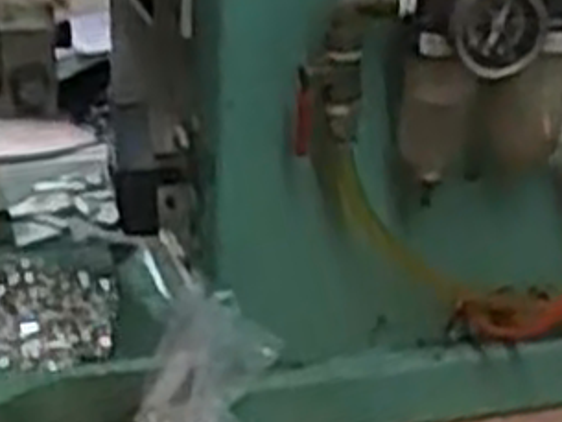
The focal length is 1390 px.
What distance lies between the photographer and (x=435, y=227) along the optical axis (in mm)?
683

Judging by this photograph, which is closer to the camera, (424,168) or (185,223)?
(424,168)

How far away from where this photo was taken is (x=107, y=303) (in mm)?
732

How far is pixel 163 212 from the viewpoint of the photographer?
2.491 ft

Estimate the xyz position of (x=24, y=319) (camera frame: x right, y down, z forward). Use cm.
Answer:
(-12.6, 5.4, 70.2)

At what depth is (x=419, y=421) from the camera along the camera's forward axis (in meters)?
0.72

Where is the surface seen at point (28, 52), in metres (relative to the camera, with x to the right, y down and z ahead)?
(-0.141, -0.089, 0.799)

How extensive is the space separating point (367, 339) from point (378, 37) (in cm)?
18.2

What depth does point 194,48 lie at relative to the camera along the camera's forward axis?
2.263ft

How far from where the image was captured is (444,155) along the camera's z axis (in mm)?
656

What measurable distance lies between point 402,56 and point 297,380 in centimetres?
18.4

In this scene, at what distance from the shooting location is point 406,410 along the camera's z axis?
2.358ft

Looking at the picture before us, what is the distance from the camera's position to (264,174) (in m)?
0.67

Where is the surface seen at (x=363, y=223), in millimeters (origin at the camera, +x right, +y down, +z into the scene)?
(40, 6, 668)

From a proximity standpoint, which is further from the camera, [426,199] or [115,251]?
[115,251]

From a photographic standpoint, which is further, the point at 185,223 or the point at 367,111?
the point at 185,223

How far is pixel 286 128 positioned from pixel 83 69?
0.56 metres

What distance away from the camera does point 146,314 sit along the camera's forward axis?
0.71 metres

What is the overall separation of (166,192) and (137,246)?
0.118ft

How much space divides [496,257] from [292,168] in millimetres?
139

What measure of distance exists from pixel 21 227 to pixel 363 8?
332 millimetres
